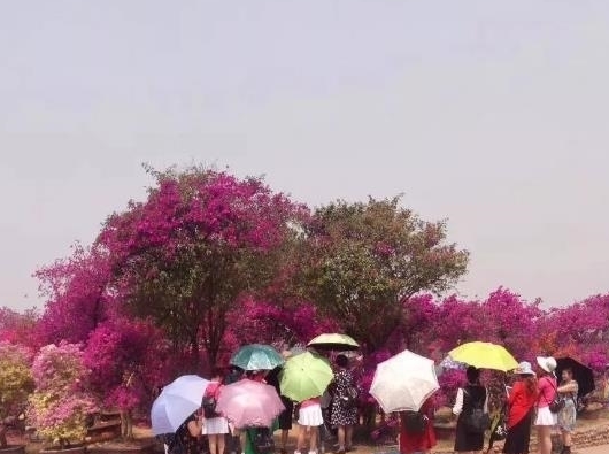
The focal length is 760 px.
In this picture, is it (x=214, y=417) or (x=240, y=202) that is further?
(x=240, y=202)

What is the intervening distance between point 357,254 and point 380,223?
97cm

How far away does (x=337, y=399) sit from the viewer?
12857 mm

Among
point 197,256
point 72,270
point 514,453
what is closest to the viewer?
point 514,453

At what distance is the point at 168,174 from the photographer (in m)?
15.0

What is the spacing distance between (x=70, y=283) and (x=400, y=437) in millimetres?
10194

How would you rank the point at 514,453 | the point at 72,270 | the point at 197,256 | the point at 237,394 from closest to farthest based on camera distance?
the point at 237,394 < the point at 514,453 < the point at 197,256 < the point at 72,270

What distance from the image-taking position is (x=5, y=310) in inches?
1021

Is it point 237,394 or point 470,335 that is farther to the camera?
point 470,335

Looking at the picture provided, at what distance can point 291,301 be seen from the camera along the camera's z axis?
15.7 m

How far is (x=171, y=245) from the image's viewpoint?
13489mm

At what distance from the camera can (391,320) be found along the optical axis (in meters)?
15.0

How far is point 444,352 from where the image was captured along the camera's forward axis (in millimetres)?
15999

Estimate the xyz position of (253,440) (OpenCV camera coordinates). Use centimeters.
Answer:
(-62, 258, 915)

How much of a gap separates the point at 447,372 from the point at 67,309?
8.98m

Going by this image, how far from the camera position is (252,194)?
48.5ft

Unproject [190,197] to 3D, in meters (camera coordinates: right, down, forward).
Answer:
(-2.16, -0.56, 14.22)

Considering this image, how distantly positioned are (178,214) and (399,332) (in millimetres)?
5067

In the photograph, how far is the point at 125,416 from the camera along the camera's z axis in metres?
15.8

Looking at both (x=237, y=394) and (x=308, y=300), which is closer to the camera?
(x=237, y=394)

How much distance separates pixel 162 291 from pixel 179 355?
101 inches

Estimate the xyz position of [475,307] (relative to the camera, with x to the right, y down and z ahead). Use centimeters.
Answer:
(348, 164, 1552)

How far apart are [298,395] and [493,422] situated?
3734 mm
